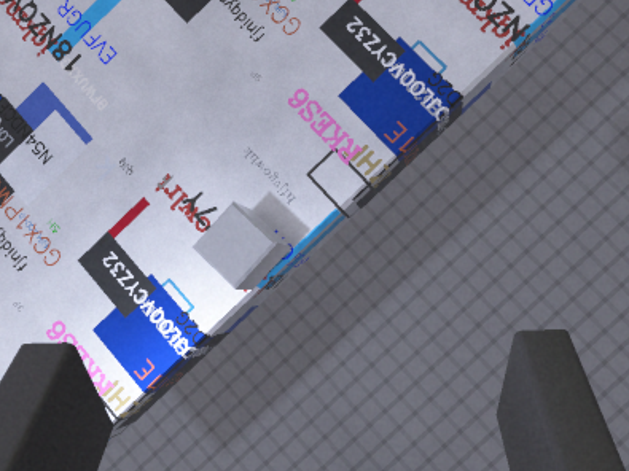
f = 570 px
**What distance is the spot at pixel [222, 158] from the camera at?**
Approx. 10.4 in.

**depth from camera for the spot at pixel [602, 242]**
Approx. 37.9 in.

**At what distance from the camera does the cube at pixel [241, 247] appear?**
Approx. 9.1 in.

**what is distance of the spot at pixel [150, 215] to the camera**
Approx. 10.5 in.

**Estimate depth: the spot at pixel [360, 428].**
Approx. 40.0 in.

